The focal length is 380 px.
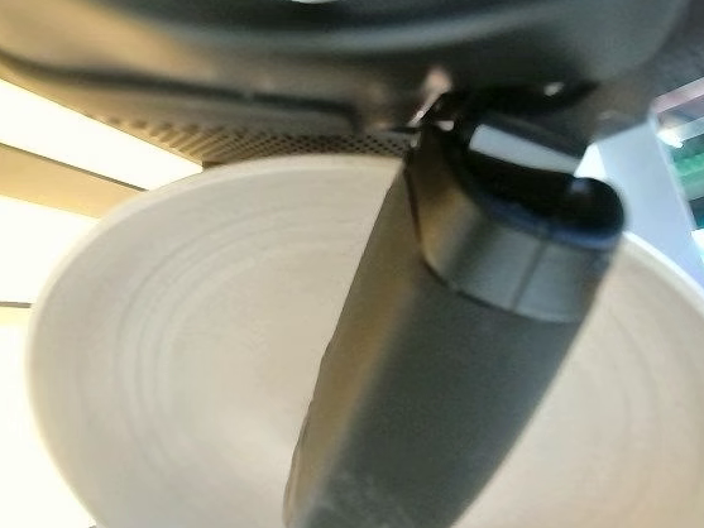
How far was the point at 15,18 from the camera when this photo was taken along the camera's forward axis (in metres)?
0.042

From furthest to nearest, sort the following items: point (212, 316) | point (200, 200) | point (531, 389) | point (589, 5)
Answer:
1. point (212, 316)
2. point (200, 200)
3. point (531, 389)
4. point (589, 5)

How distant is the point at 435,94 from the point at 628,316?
94 mm

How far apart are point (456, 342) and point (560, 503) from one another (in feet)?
0.342

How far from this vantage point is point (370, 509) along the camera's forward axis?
0.078 metres

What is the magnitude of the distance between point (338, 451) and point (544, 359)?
0.137 feet

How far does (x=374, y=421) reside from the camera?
0.228 feet

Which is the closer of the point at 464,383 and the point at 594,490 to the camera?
the point at 464,383

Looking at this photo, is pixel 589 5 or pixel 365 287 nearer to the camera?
pixel 589 5

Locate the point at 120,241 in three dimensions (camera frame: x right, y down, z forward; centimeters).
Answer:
(-6.5, -0.6, 10.7)

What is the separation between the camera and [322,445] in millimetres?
77

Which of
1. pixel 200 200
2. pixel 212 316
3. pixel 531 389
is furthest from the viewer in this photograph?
pixel 212 316

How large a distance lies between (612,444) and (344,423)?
95 mm

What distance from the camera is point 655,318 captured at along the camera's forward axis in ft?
0.347

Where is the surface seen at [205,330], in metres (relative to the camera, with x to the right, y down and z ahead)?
(-0.057, 0.026, 0.148)

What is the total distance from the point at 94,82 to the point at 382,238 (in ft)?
0.152

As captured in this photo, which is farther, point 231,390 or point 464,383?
point 231,390

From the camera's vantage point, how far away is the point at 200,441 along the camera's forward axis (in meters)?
0.167

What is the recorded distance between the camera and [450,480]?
0.234 ft

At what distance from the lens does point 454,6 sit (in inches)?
1.73

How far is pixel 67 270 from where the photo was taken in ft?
0.354

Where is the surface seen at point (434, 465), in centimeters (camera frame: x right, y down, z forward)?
(1.5, 3.8, 7.1)
